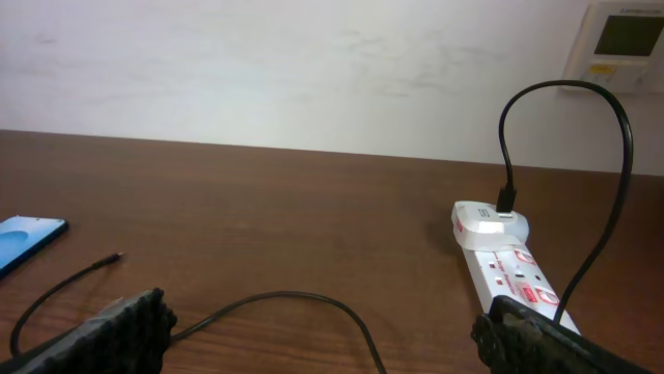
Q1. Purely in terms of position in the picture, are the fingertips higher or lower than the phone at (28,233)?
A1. lower

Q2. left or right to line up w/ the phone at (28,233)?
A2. left

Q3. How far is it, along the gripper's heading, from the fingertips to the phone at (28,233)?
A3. 24.5 centimetres

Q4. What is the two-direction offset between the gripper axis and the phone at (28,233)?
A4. left 34.0 centimetres; down 13.3 centimetres

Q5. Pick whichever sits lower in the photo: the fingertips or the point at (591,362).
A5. the point at (591,362)

